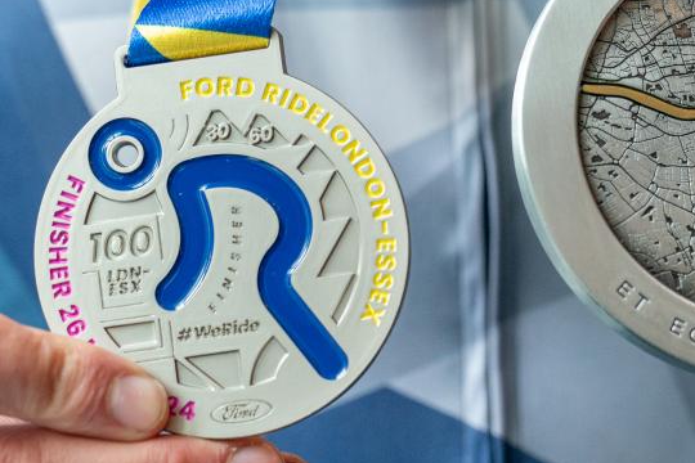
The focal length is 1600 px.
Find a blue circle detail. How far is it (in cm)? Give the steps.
Location: (113, 135)
Edges: (102, 184), (146, 124)
Size in the image = sqrt((146 - 102)^2 + (184 - 124)^2) = 74 px
Real size ≈ 1.4 cm
Distance = focal length * real size / size in the image = 1600 * 1.4 / 74 = 30.3 cm
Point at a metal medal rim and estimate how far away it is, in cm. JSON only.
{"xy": [563, 149], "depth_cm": 29.6}
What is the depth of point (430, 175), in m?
0.341
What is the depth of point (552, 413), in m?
0.344
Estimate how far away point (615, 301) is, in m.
0.294
